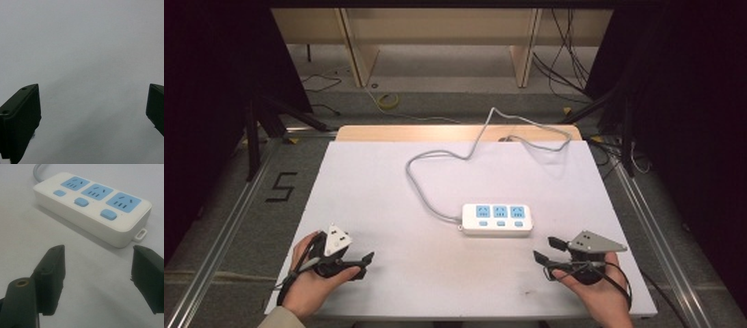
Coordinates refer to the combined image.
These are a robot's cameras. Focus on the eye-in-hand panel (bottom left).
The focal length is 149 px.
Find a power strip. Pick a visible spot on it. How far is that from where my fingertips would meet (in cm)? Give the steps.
Where the fingertips would meet: at (97, 254), depth: about 11.2 cm
Power strip: at (92, 206), depth: about 18.5 cm
Ahead = object depth - fingertip depth = 18.5 - 11.2 = 7.3 cm
Right of the fingertips: about -0.1 cm
Down from the fingertips: about -5.5 cm
Straight-line distance = sqrt(ahead^2 + right^2 + down^2) = sqrt(7.3^2 + (-0.1)^2 + (-5.5)^2) = 9.1 cm
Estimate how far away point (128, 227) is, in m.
0.158
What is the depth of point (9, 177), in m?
0.315
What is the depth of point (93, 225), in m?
0.178
